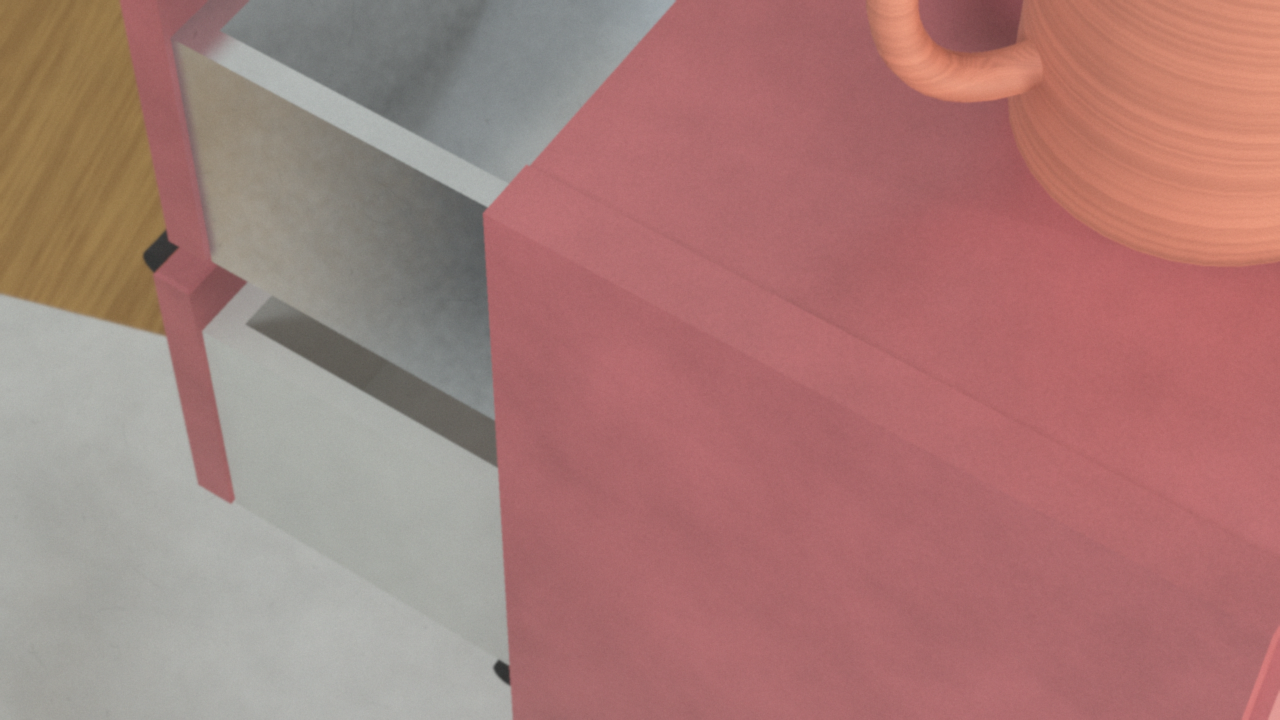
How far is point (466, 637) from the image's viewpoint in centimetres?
80.1

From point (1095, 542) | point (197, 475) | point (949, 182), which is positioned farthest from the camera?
point (197, 475)

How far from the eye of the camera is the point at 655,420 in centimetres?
60.1

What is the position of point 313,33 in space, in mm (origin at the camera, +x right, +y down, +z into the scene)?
(-79, -79, 699)

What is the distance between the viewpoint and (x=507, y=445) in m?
0.648

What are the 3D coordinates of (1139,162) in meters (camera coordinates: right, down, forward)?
(0.097, -0.038, 0.558)

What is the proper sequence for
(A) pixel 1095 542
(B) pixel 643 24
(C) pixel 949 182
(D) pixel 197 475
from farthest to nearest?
(D) pixel 197 475
(B) pixel 643 24
(C) pixel 949 182
(A) pixel 1095 542

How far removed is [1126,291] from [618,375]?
0.346 ft

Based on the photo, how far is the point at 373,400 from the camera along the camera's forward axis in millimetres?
746

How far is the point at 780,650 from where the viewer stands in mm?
642

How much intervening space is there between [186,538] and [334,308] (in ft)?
1.898

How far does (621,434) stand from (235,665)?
64.6 cm

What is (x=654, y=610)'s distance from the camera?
2.177 ft

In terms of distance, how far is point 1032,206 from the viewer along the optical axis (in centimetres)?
58.5

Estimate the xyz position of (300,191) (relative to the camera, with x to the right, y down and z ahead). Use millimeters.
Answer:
(-80, -40, 674)

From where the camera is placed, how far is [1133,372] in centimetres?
56.1

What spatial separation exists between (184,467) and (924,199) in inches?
29.58

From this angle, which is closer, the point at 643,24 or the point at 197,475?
the point at 643,24

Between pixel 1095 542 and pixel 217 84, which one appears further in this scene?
pixel 217 84

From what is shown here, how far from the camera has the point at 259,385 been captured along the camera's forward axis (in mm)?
762

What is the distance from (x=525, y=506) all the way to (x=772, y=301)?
0.385ft

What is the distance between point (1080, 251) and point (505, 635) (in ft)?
0.854

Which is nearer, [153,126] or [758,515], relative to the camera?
[758,515]
